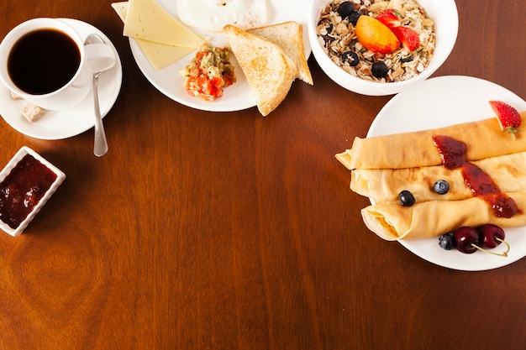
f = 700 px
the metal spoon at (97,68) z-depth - 0.785 m.
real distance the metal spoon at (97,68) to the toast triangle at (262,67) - 0.186 m.
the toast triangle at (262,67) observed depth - 0.809 m.
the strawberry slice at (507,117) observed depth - 0.774 m.
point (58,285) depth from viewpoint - 0.770 m.
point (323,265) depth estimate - 0.785 m.
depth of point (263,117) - 0.820 m.
